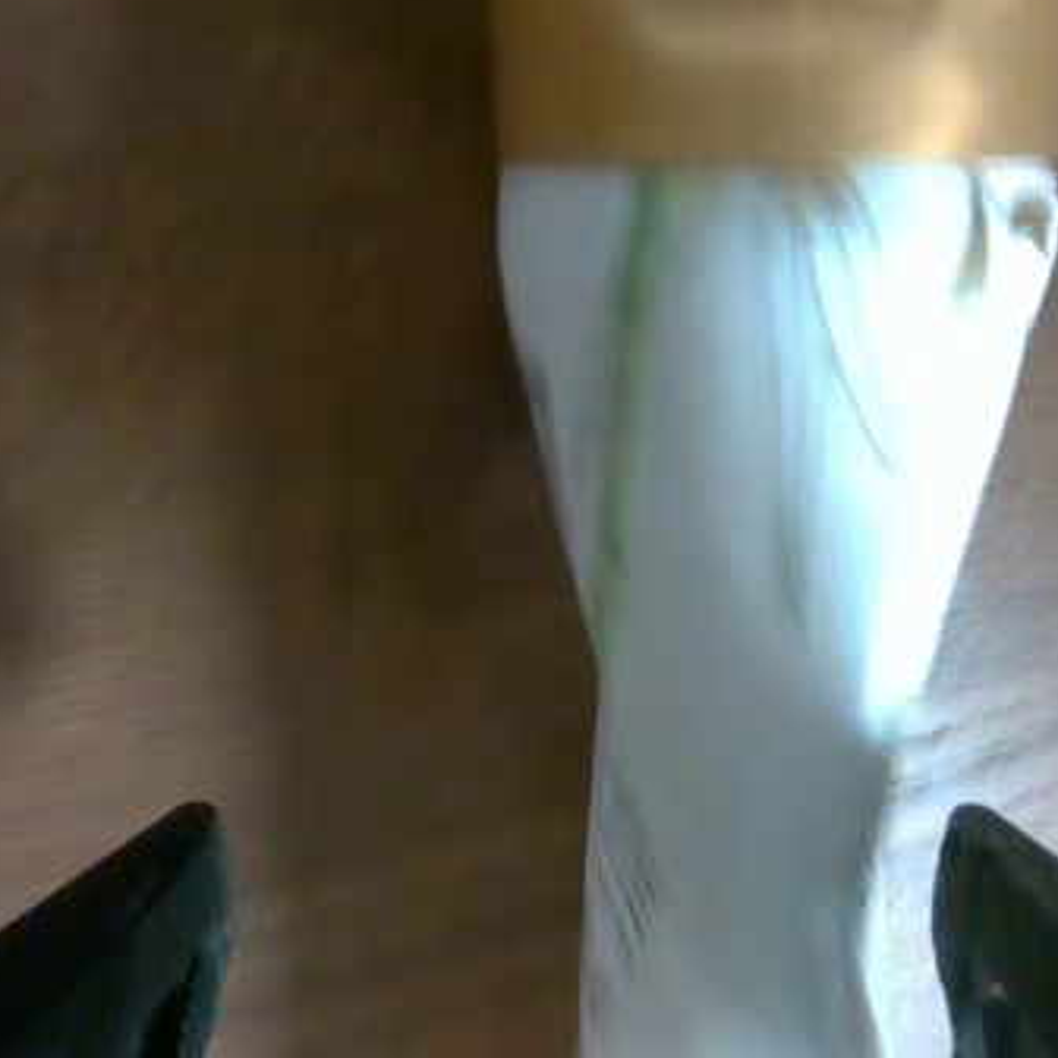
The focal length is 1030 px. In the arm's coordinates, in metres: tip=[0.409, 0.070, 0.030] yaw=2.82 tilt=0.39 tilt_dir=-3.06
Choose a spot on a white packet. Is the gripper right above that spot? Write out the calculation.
White packet: pixel (773, 322)
Where the gripper would land: (467, 689)
Gap right in the picture ≈ 0.018 m
Gap up in the picture ≈ 0.049 m
Picture right, in the arm's axes = (cos(yaw), sin(yaw)) = (cos(2.82), sin(2.82)) = (-0.949, 0.316)
Picture up, in the arm's axes = (-sin(yaw), cos(yaw)) = (-0.316, -0.949)
Move = gap right × picture right + gap up × picture up = 0.018 × (-0.949, 0.316) + 0.049 × (-0.316, -0.949) = (-0.033, -0.041) m
Target = tip + move = (0.409, 0.070) + (-0.033, -0.041) = (0.376, 0.029) m
Distance to move = √((-0.033)² + (-0.041)²) = 0.053 m
Lined up (within 0.02 m)? 0.053 ≥ 0.02, so no
